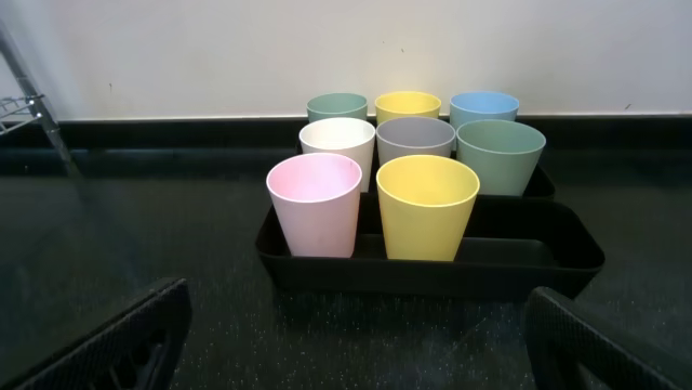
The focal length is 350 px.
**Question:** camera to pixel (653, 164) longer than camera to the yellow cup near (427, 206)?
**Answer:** yes

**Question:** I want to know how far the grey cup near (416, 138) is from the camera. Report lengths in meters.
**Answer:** about 0.360 meters

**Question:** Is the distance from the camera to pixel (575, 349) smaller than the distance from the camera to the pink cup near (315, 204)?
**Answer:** yes

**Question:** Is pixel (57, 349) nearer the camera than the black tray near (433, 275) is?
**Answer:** yes

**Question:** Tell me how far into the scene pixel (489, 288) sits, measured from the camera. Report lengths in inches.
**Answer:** about 10.2 inches

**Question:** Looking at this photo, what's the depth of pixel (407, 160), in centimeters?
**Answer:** about 28.4 centimeters

